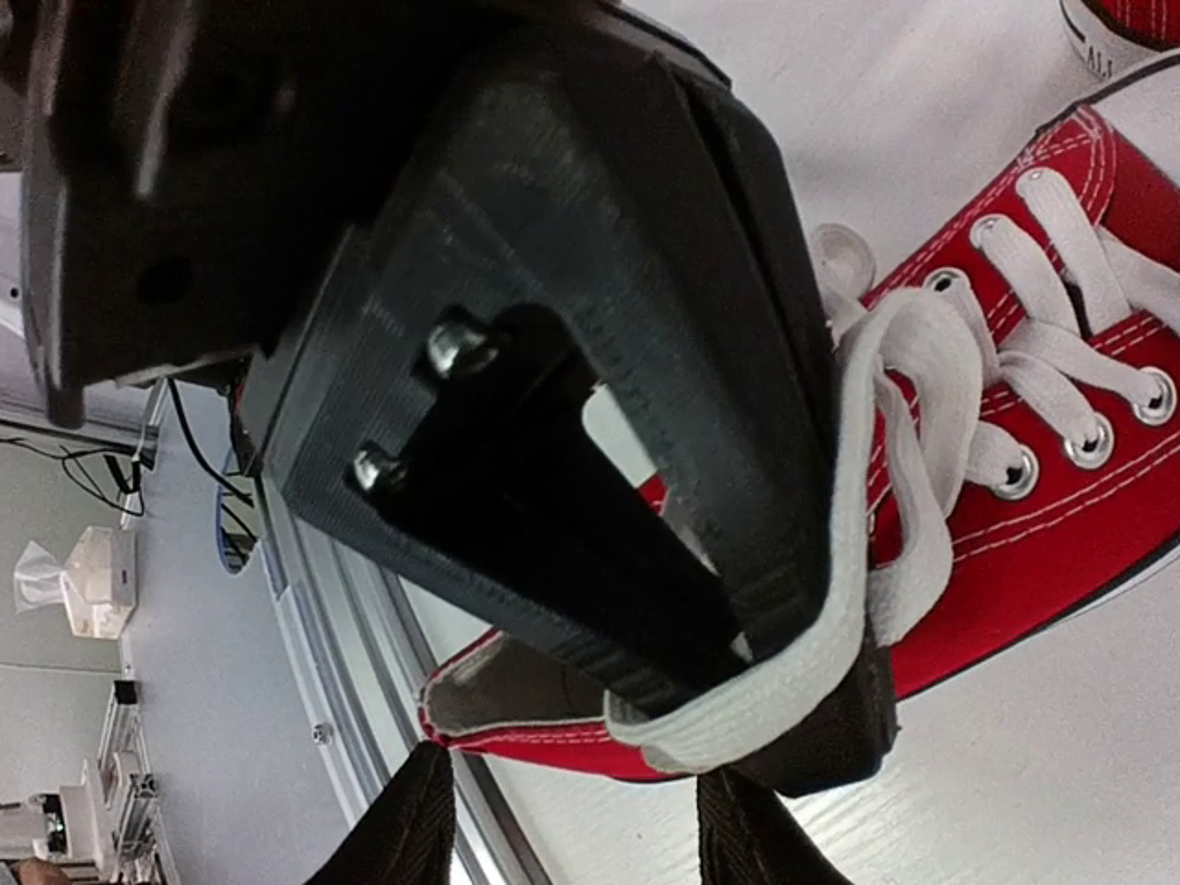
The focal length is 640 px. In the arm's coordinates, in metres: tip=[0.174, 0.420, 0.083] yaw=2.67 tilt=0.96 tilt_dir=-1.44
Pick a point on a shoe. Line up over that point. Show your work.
Shoe: pixel (1026, 330)
Spot straight below the gripper: (782, 698)
Error right in the picture ≈ 0.074 m
Error up in the picture ≈ 0.067 m
Picture right, in the arm's axes = (cos(yaw), sin(yaw)) = (cos(2.67), sin(2.67)) = (-0.891, 0.454)
Picture up, in the arm's axes = (-sin(yaw), cos(yaw)) = (-0.454, -0.891)
Move = error right × picture right + error up × picture up = 0.074 × (-0.891, 0.454) + 0.067 × (-0.454, -0.891) = (-0.096, -0.026) m
New position = tip + move = (0.174, 0.420) + (-0.096, -0.026) = (0.078, 0.394) m
Length of the move = √((-0.096)² + (-0.026)²) = 0.099 m
Lined up already (within 0.02 m)? 0.099 ≥ 0.02, so no
